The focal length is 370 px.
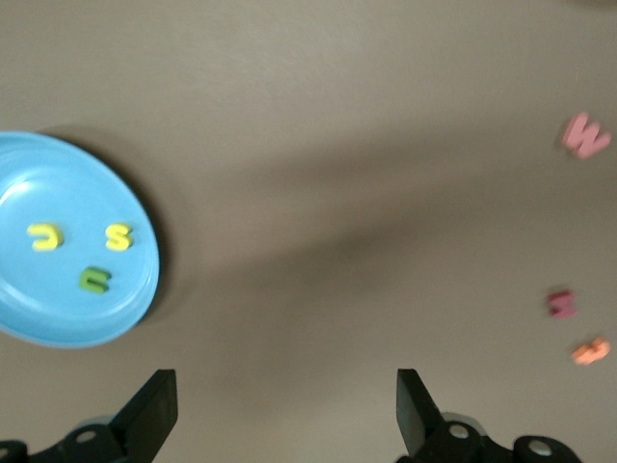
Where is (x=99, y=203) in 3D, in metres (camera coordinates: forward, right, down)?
(0.322, -0.184, -0.028)

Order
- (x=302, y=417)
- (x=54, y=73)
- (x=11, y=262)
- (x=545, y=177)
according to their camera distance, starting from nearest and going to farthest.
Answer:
(x=54, y=73)
(x=545, y=177)
(x=11, y=262)
(x=302, y=417)

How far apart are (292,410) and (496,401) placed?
22.0cm

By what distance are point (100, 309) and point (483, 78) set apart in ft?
1.292

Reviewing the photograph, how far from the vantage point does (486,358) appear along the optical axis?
1.249ft

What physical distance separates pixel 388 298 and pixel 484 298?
92 mm

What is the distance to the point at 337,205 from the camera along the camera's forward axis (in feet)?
1.073

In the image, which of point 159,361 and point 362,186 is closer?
point 362,186

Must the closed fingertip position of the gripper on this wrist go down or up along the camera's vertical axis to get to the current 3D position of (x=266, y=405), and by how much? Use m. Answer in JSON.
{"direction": "down", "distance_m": 0.122}

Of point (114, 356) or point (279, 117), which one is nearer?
point (279, 117)

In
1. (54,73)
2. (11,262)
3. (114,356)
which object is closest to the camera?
(54,73)

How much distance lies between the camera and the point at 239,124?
304 mm

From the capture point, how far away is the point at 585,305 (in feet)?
1.175

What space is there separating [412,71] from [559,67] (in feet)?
0.375

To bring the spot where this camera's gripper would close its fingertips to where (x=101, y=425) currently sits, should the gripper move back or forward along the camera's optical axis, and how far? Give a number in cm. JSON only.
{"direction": "back", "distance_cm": 5.6}

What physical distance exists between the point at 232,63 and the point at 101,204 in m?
0.165

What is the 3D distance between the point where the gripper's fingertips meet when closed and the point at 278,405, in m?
0.271

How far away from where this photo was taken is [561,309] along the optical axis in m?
0.354

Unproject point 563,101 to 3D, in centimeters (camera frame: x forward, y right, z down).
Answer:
(29.6, 20.2, -10.7)

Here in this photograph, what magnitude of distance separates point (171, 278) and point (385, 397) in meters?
0.255

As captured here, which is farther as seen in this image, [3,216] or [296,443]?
[296,443]

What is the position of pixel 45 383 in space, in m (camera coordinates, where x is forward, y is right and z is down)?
(0.397, -0.285, 0.159)

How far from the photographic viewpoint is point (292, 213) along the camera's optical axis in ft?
1.082

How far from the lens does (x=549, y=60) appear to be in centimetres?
28.6

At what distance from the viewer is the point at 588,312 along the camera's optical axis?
36.1 centimetres

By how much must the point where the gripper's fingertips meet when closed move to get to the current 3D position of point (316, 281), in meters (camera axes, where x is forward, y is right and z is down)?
(0.188, 0.015, -0.019)

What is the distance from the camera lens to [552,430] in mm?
413
